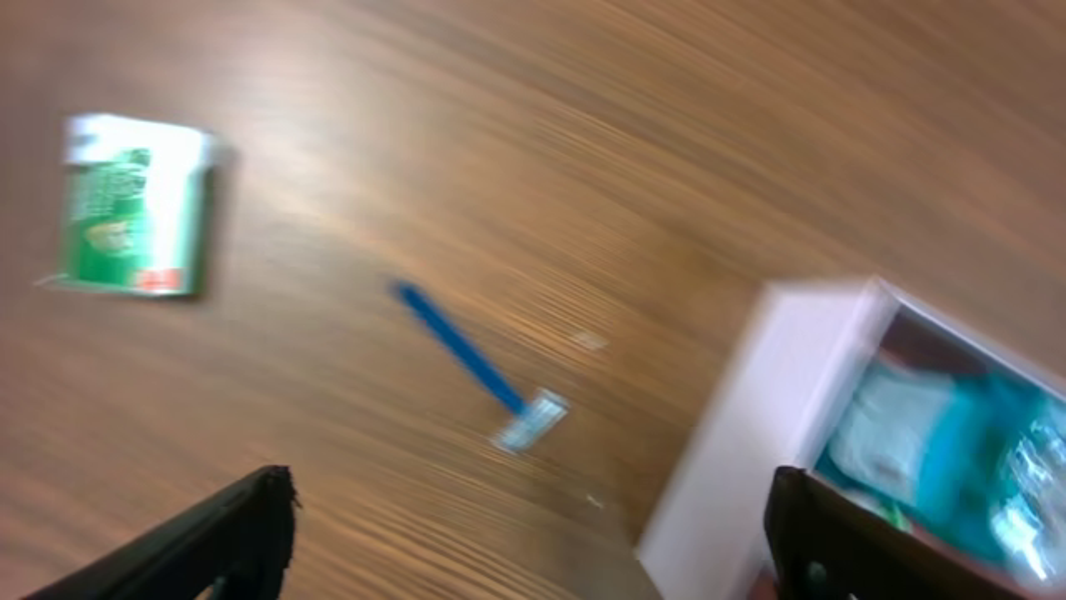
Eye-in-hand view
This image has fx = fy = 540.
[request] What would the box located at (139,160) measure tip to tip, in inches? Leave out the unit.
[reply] 3.5
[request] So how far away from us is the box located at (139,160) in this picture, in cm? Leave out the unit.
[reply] 27.4
